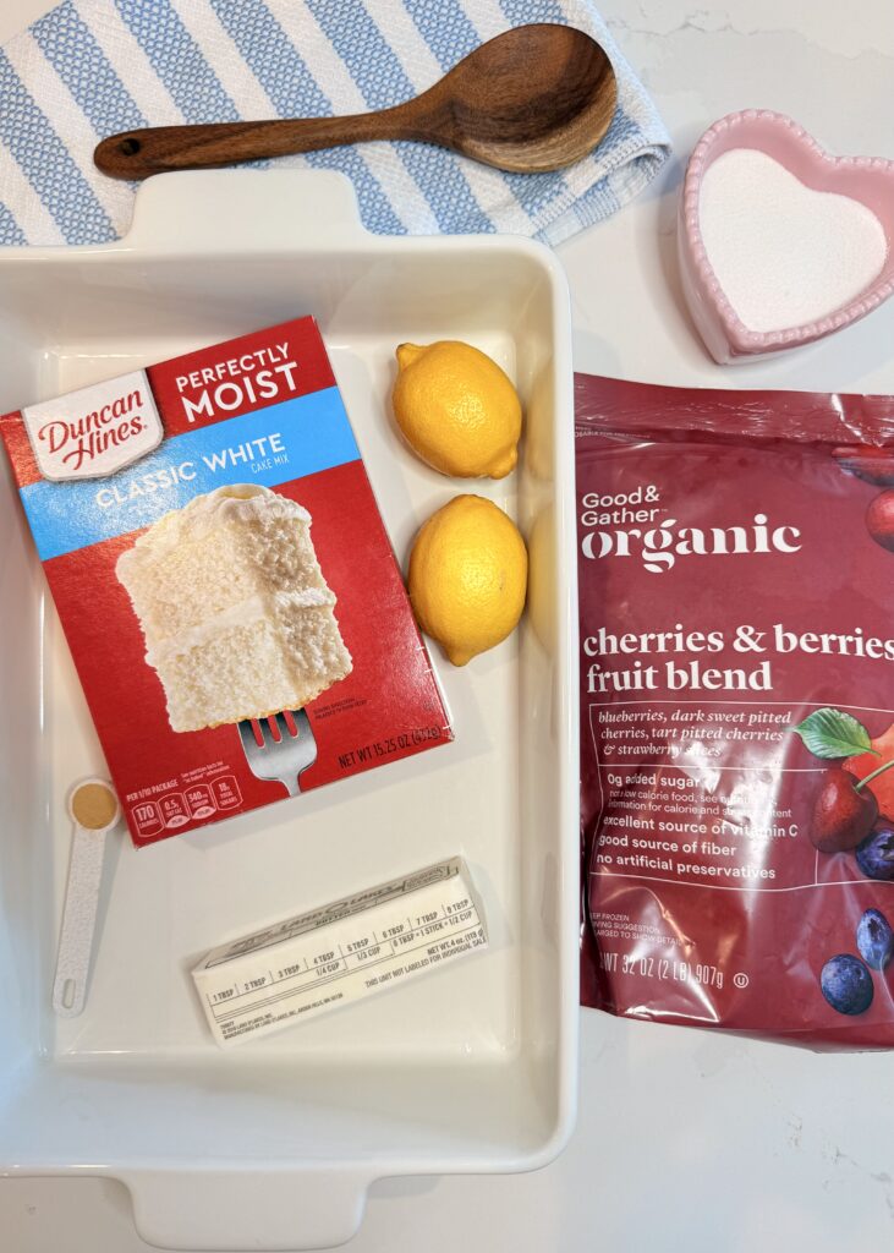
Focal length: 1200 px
The z-distance from the camera to the measuring spoon at <83, 891> is 20.1 inches.
The wooden spoon handle at <235, 142> and the yellow lemon at <467, 576> sit about 8.5 inches from each other.
The estimated depth of the wooden spoon at <462, 114> from the camera is 20.5 inches.
The stick of butter at <340, 952> appears at a camera distance of 19.3 inches.
A straight line from the measuring spoon at <83, 891> to the stick of butter at <340, 952> would be 4.5 inches long.
